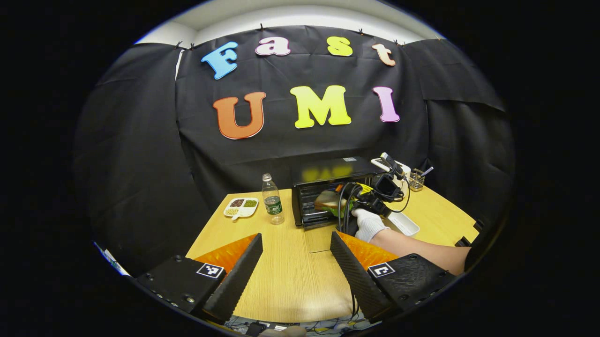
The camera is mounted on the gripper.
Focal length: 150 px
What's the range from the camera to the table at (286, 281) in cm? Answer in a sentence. Relative to the camera, the table at (286, 281) sits at a depth of 28.4 cm.
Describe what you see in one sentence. A fisheye view shows a wooden table with various items on it, a person's gloved hand with a dark device, and colorful letters on a black curtain behind.
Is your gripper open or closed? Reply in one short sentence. My gripper is open.
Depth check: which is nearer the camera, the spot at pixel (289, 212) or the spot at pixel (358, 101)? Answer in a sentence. Of the spot at pixel (289, 212) and the spot at pixel (358, 101), the shallower in depth is the spot at pixel (289, 212).
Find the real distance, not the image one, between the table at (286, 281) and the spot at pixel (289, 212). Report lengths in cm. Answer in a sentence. The direct distance between the table at (286, 281) and the spot at pixel (289, 212) works out to 33.7 cm.
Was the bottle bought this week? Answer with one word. Unknown
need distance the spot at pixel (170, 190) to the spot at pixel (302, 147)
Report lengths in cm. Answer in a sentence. The distance separating the spot at pixel (170, 190) and the spot at pixel (302, 147) is roughly 80.4 cm.
